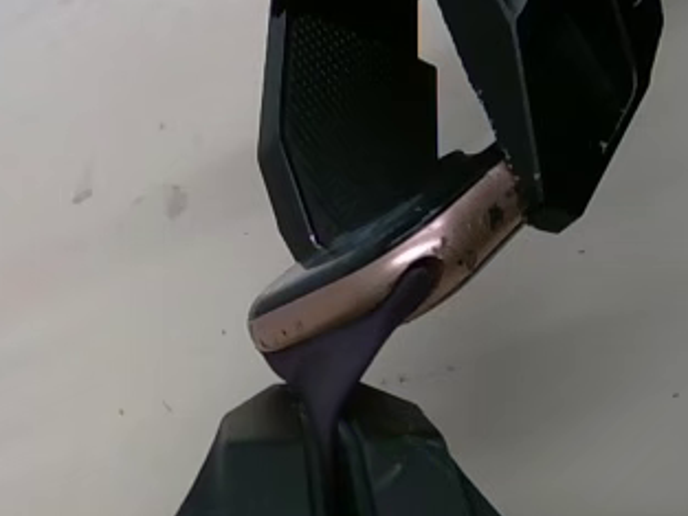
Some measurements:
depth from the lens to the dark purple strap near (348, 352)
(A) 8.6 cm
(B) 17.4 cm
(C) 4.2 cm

A

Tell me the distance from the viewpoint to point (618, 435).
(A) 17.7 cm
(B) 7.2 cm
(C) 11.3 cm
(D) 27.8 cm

A

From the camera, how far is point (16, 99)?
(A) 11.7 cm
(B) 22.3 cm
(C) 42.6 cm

C

